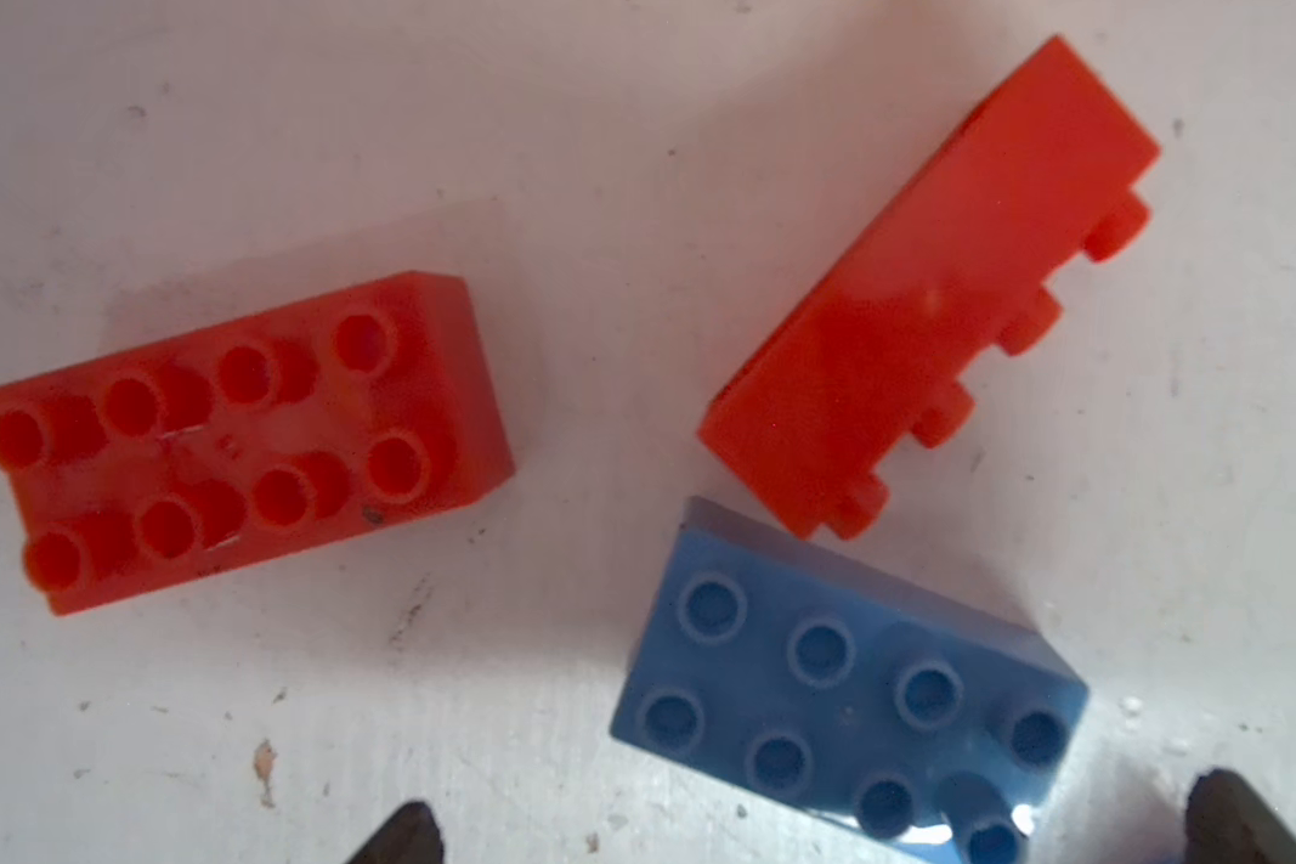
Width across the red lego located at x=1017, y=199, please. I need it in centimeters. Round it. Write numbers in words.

two centimetres

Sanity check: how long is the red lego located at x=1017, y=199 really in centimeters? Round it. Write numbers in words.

six centimetres

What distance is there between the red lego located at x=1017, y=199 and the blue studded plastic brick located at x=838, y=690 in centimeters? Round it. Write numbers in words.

seven centimetres

